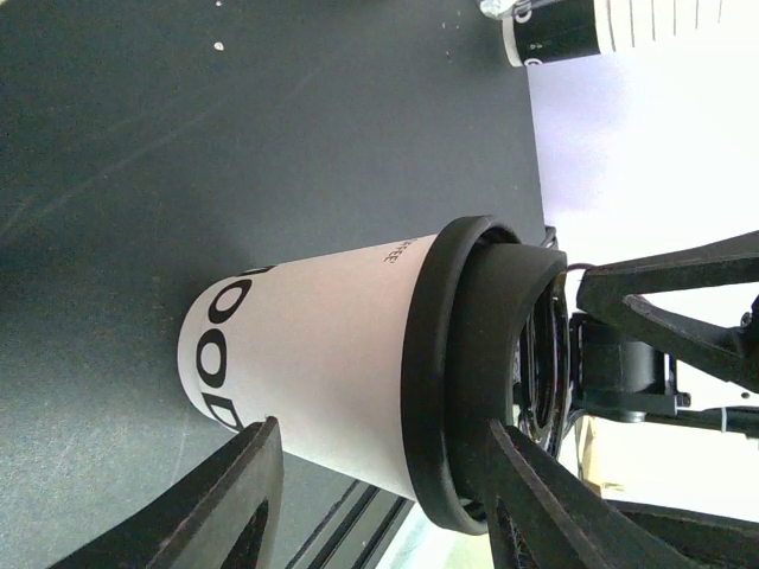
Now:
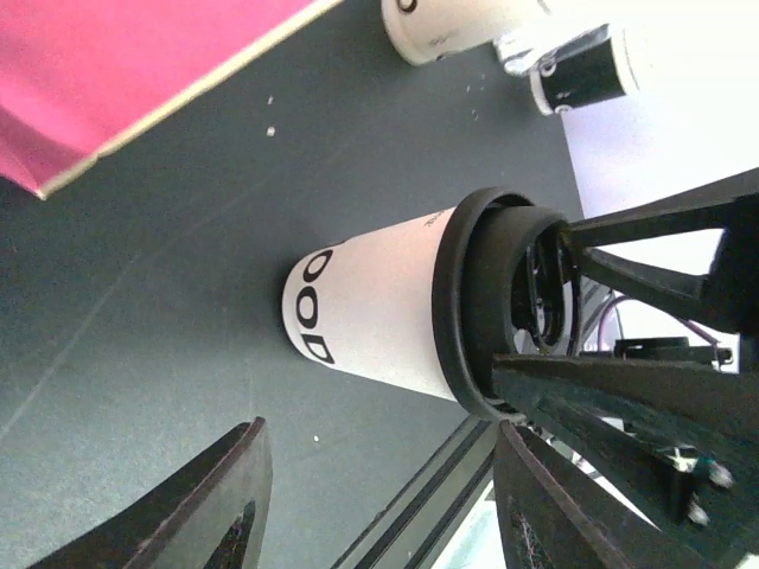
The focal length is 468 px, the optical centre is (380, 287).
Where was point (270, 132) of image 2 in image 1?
[218, 48]
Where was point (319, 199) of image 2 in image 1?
[275, 142]
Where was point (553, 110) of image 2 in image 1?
[522, 63]
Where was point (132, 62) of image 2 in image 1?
out of view
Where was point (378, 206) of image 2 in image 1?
[343, 156]
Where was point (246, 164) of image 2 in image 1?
[181, 86]
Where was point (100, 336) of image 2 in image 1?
out of view
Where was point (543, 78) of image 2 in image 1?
[516, 25]
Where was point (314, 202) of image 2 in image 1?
[269, 145]
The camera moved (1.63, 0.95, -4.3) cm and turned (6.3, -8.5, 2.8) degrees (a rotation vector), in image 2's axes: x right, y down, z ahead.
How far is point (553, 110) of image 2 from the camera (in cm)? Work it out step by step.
Match in image 1: (522, 63)
Lens distortion: small
Corrected for the turn = (522, 63) rotated by (-6.3, 8.5, -2.8) degrees = (583, 105)
Parallax in x = 583 - 553 = 30 px
Pixels from centre = 583 - 380 = 203 px
Depth = (focal length · move right - pixels from centre · move ahead) / parallax = (468 · 1.63 - 203 · (-4.3)) / 30 = (762.84 - (-872.9)) / 30 = 1635.74 / 30 = 54.5 cm
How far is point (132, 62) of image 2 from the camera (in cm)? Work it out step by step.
Match in image 1: out of view, so can't triangulate
Depth ≈ 9.3 cm
